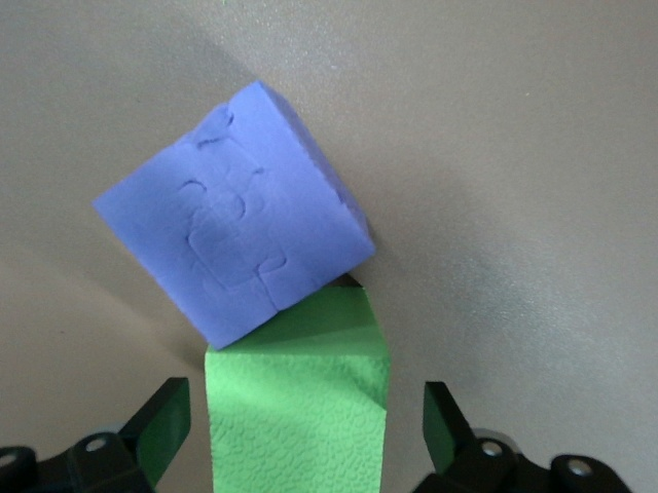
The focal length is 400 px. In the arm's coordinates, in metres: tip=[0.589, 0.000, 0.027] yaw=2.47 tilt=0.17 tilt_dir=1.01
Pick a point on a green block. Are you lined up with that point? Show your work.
Green block: at (299, 416)
Where the gripper would land: (307, 401)
Error right in the image ≈ -0.001 m
Error up in the image ≈ 0.013 m (as if seen from straight overhead; perspective puts the point's pixel below the landing spot)
Image right, in the arm's axes = (cos(yaw), sin(yaw)) = (cos(2.47), sin(2.47)) = (-0.783, 0.622)
Image up, in the arm's axes = (-sin(yaw), cos(yaw)) = (-0.622, -0.783)
Move = error right × image right + error up × image up = -0.001 × (-0.783, 0.622) + 0.013 × (-0.622, -0.783) = (-0.007, -0.011) m
Goal = tip + move = (0.589, 0.000) + (-0.007, -0.011) = (0.582, -0.011) m
Distance to move = √((-0.007)² + (-0.011)²) = 0.013 m
Lined up (within 0.02 m)? 0.013 < 0.02, so yes
